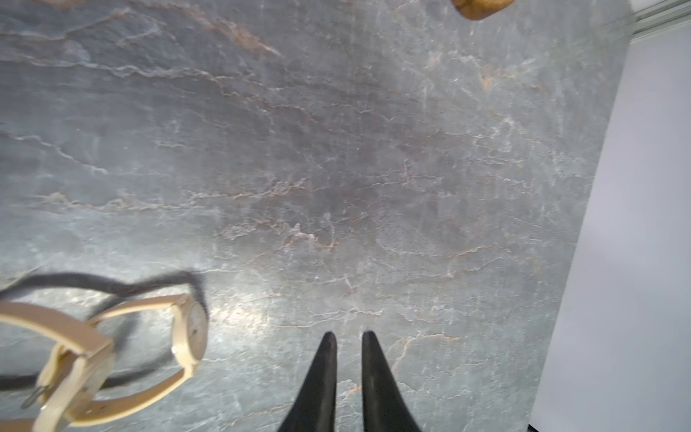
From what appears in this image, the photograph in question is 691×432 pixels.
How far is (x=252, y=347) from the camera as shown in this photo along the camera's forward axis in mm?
174

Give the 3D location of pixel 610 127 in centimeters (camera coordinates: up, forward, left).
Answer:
(13.3, 41.8, -45.5)

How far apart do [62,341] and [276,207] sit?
0.385ft

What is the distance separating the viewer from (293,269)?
7.21 inches

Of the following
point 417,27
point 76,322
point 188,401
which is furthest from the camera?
point 417,27

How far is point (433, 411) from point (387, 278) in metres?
0.167

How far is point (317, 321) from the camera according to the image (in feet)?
0.642

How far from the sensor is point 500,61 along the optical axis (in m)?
0.270

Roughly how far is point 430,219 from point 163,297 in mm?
220

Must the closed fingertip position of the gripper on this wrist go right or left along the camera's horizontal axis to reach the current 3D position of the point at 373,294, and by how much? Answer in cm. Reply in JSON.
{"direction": "right", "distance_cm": 2.3}

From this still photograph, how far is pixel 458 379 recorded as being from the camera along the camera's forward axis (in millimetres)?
283

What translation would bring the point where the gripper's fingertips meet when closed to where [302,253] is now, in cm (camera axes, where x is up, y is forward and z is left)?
(2.0, 9.0, 3.5)

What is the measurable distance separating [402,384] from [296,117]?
0.254 metres

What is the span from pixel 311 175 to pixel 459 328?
0.236 m

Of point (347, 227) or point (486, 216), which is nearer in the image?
point (347, 227)

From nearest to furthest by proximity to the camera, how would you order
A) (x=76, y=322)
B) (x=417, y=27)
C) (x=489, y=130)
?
(x=76, y=322), (x=417, y=27), (x=489, y=130)

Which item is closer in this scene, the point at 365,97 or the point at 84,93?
the point at 84,93

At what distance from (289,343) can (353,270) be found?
0.237 ft

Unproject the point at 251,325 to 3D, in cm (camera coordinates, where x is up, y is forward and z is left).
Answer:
(-7.7, 17.2, 6.8)

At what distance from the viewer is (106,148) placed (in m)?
0.131

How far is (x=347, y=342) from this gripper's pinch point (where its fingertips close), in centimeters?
12.8

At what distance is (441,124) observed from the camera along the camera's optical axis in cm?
23.8

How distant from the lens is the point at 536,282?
13.64 inches

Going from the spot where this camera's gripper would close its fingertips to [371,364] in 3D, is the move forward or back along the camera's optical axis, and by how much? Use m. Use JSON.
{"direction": "back", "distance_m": 0.017}

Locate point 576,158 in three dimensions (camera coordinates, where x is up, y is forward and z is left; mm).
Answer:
(73, 370, -351)

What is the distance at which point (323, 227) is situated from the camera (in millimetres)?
191

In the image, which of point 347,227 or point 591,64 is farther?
point 591,64
